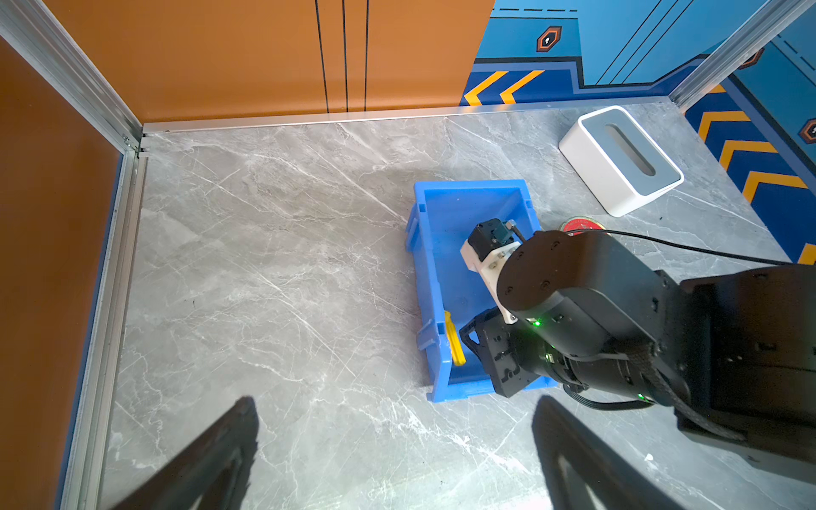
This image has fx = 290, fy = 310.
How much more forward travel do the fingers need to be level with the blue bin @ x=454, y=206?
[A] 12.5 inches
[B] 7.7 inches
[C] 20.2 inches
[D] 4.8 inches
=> [A]
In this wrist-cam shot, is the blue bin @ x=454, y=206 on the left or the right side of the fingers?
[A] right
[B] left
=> [A]
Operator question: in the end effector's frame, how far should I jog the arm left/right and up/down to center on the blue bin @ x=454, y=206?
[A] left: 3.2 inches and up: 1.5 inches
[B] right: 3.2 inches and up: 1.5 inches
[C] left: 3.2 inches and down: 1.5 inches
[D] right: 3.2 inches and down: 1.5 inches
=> [D]
